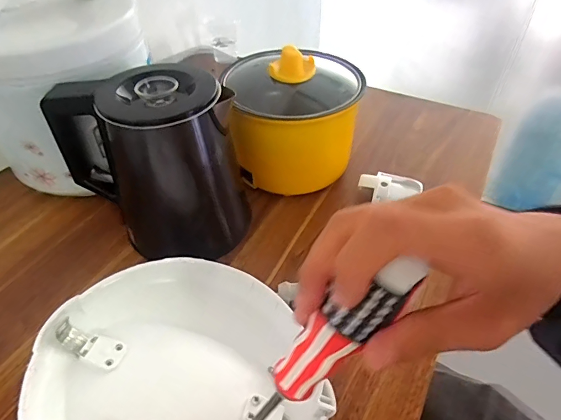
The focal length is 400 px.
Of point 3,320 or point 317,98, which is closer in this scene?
point 3,320

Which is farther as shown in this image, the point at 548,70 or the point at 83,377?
the point at 548,70

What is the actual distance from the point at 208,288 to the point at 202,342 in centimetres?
4.7

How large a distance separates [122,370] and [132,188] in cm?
17.8

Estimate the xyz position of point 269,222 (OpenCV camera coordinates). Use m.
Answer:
(-0.013, 0.015, 0.477)

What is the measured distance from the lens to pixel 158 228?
423mm

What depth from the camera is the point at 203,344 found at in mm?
346

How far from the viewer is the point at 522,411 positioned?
1.542ft

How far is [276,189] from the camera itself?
51.2 cm

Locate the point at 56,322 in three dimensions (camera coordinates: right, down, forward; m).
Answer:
(-0.169, 0.085, 0.302)

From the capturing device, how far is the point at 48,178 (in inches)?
18.70

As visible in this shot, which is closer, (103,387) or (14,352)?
(103,387)

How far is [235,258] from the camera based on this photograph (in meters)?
0.45

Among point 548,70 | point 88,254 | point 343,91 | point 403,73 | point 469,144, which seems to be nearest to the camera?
point 88,254

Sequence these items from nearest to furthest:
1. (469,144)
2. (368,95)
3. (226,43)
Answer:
(469,144), (368,95), (226,43)

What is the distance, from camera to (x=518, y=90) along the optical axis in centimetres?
128.2

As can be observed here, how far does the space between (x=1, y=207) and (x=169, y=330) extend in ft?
1.06

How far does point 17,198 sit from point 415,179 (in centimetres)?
51.7

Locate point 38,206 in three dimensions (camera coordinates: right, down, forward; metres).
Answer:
(-0.309, -0.005, 0.511)

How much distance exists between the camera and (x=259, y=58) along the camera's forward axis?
51.3 cm

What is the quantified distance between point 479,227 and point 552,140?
1.36m

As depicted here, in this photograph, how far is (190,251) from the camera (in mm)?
436

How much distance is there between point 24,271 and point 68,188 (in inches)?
4.27
